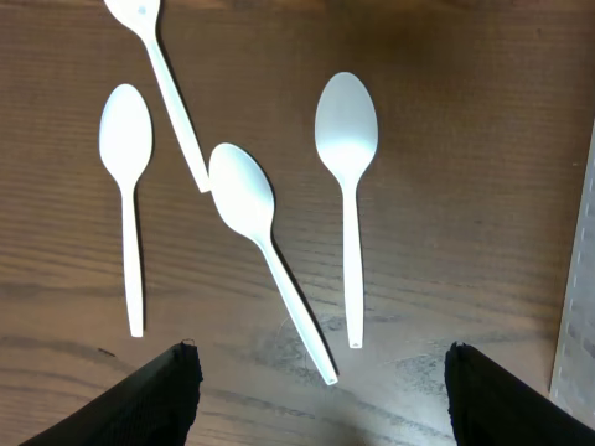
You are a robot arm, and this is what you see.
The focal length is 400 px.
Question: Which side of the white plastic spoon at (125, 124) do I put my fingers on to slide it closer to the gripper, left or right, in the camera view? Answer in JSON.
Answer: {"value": "left"}

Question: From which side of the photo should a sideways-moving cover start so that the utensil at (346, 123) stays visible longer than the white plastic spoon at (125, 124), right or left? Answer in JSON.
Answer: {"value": "left"}

